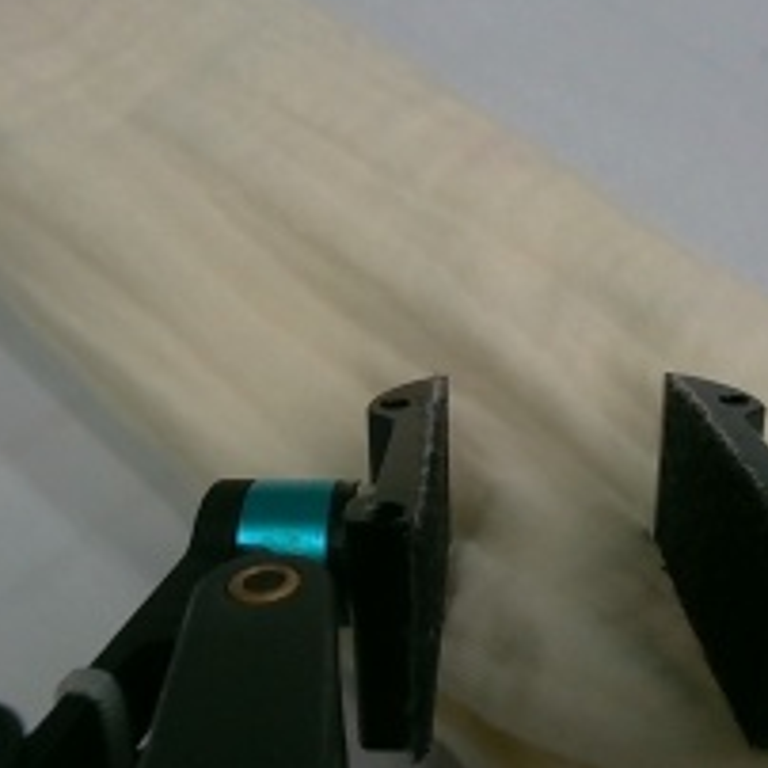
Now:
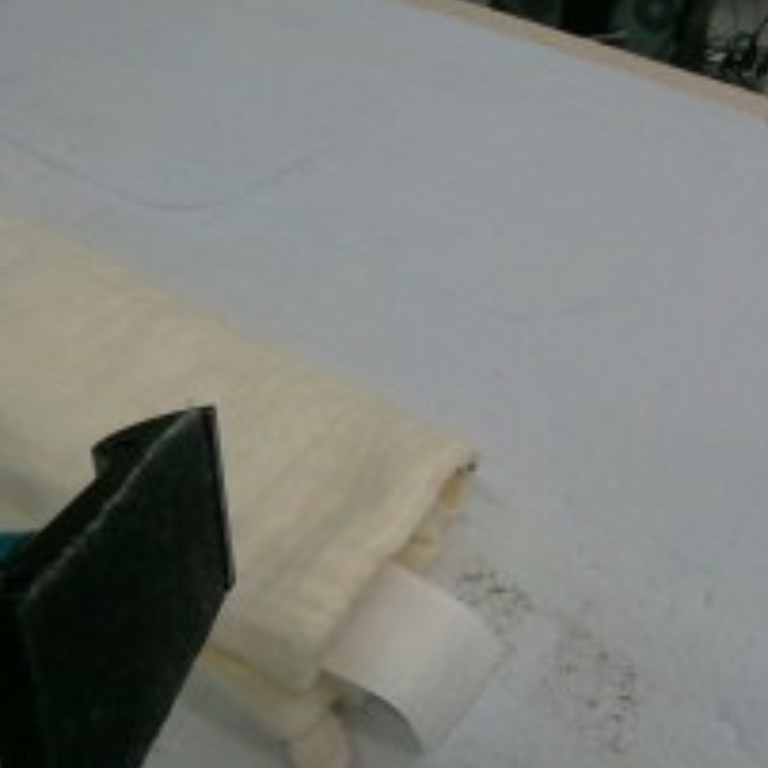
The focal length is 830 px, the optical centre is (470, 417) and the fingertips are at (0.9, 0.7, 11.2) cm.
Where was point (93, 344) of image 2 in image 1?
[384, 214]
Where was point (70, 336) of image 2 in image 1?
[343, 195]
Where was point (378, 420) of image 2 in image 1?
out of view
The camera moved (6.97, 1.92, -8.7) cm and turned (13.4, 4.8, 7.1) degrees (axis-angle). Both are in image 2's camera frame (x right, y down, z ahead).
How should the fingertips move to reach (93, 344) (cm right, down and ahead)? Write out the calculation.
In image 1: (384, 214)
Lens distortion: small
Without the rotation = (384, 214) rotated by (-13.4, -4.8, -7.1) degrees = (304, 427)
Parallax in x = 304 - 93 = 211 px
Pixels from centre = 304 - 470 = -166 px
Depth = (focal length * move right - pixels from centre * move ahead) / parallax = (830 * 6.97 - (-166) * (-8.7)) / 211 = (5785.1 - 1444.2) / 211 = 4340.9 / 211 = 20.6 cm
Right of the camera = (x - centre x) * depth / focal length = (93 - 470) * 20.6 / 830 = -9.4 cm
Down from the camera = (y - centre y) * depth / focal length = (344 - 417) * 20.6 / 830 = -1.8 cm
From the fingertips = (right, down, depth) - fingertips = (-9.4, -1.8, 20.6) - (0.9, 0.7, 11.2) = (-10.3, -2.5, 9.4) cm
Between the fingers? no
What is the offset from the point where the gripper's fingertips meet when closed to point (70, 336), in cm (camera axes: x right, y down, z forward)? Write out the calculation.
In image 1: (343, 195)
Lens distortion: small
Without the rotation = (343, 195) rotated by (-13.4, -4.8, -7.1) degrees = (261, 413)
Parallax in x = 261 - 70 = 191 px
Pixels from centre = 261 - 470 = -209 px
Depth = (focal length * move right - pixels from centre * move ahead) / parallax = (830 * 6.97 - (-209) * (-8.7)) / 191 = (5785.1 - 1818.3) / 191 = 3966.8 / 191 = 20.8 cm
Right of the camera = (x - centre x) * depth / focal length = (70 - 470) * 20.8 / 830 = -10.0 cm
Down from the camera = (y - centre y) * depth / focal length = (336 - 417) * 20.8 / 830 = -2.0 cm
From the fingertips = (right, down, depth) - fingertips = (-10.0, -2.0, 20.8) - (0.9, 0.7, 11.2) = (-10.9, -2.7, 9.6) cm
Between the fingers? no
